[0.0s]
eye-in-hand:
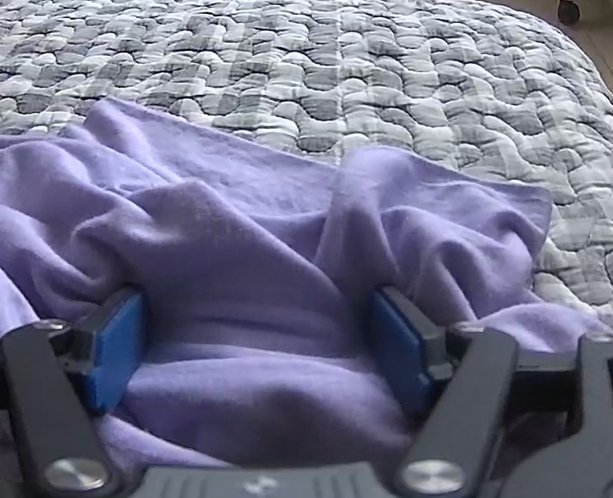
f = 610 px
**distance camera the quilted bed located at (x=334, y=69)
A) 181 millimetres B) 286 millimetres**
B) 286 millimetres

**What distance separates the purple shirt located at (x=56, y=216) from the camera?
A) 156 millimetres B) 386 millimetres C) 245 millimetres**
A) 156 millimetres

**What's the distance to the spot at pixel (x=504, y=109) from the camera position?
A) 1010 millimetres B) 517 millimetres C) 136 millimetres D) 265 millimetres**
D) 265 millimetres

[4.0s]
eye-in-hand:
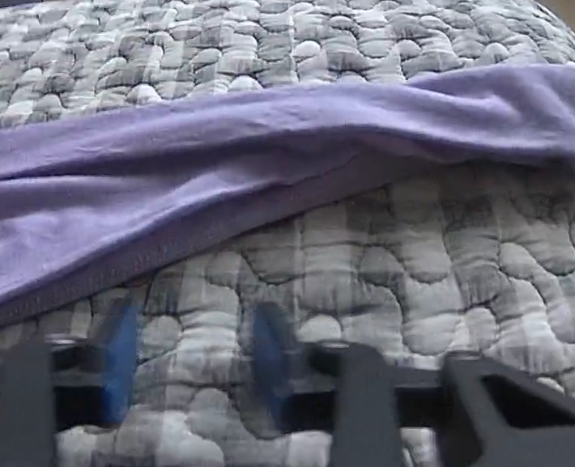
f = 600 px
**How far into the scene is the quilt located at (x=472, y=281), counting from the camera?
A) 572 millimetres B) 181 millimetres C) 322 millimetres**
B) 181 millimetres

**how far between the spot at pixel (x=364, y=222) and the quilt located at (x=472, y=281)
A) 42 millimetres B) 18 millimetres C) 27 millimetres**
A) 42 millimetres

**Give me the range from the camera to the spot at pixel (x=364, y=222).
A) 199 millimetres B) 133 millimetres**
A) 199 millimetres

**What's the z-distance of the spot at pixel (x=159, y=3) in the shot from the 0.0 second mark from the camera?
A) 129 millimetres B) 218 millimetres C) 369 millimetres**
C) 369 millimetres

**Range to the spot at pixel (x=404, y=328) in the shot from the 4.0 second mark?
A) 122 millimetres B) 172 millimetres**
B) 172 millimetres

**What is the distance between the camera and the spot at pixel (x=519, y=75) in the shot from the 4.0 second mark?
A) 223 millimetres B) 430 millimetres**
A) 223 millimetres

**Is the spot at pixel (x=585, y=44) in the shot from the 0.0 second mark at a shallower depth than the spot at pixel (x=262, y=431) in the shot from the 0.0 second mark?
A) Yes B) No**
B) No

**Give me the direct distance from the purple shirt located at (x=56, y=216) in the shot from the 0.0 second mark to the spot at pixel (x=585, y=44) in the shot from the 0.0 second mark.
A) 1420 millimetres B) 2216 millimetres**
A) 1420 millimetres

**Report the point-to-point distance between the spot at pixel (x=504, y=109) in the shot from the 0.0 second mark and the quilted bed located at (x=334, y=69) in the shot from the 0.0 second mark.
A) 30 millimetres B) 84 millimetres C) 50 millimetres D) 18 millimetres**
B) 84 millimetres

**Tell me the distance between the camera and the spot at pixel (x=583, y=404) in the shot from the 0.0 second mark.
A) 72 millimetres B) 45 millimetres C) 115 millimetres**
A) 72 millimetres

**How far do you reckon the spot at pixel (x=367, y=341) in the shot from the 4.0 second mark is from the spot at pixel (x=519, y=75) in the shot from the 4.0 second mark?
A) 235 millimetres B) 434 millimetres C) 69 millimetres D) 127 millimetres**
D) 127 millimetres

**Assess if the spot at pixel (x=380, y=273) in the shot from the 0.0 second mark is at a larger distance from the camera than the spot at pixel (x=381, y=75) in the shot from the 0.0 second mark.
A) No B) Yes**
A) No

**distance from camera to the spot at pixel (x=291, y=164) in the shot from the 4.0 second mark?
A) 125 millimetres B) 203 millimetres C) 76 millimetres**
B) 203 millimetres

